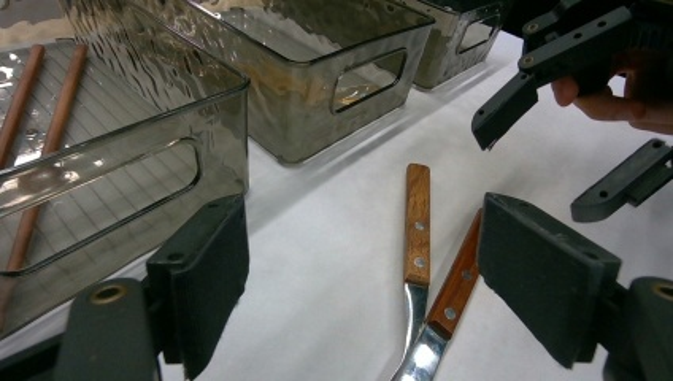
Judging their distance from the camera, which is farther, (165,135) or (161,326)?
(165,135)

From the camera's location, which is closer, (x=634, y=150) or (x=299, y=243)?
(x=299, y=243)

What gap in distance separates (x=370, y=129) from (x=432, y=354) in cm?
18.1

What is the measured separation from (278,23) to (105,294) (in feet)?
1.282

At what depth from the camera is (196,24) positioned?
0.756ft

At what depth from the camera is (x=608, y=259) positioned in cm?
6.3

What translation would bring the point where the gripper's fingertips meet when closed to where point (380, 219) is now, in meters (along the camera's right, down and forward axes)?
(0.018, 0.011, 0.105)

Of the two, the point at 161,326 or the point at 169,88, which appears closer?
the point at 161,326

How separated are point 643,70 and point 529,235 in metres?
0.186

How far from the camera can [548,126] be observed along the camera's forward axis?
0.336 meters

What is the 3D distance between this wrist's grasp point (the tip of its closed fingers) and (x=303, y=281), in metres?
0.082

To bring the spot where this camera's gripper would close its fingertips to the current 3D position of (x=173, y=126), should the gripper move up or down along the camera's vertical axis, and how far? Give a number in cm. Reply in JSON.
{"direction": "up", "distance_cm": 3.4}

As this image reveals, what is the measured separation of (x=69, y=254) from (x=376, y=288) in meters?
0.140

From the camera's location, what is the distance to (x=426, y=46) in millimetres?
322

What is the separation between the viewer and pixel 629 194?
0.459ft

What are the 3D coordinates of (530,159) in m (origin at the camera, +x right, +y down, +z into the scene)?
(0.166, -0.027, 0.292)

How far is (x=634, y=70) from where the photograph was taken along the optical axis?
19.3cm

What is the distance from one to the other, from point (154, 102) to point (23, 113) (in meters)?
0.081

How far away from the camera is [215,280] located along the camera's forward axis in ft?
0.251

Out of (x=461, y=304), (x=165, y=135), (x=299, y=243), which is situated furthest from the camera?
(x=299, y=243)

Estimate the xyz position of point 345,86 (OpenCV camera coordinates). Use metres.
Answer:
(0.008, -0.097, 0.322)

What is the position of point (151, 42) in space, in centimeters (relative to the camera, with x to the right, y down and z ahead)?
(-11.6, -9.3, 21.4)

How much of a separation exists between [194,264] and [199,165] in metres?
0.112

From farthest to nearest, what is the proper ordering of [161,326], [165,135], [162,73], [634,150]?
[634,150], [162,73], [165,135], [161,326]

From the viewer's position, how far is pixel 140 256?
17.2 cm

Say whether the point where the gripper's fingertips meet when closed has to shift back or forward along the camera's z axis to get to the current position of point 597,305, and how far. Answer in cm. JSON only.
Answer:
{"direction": "back", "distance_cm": 4.9}

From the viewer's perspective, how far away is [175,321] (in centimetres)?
6.7
